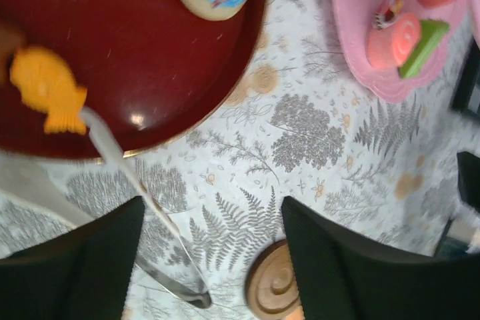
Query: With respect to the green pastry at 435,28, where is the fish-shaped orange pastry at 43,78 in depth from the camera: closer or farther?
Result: closer
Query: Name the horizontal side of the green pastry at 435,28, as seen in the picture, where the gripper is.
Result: left
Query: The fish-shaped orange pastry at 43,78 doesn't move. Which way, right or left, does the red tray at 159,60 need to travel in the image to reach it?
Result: left
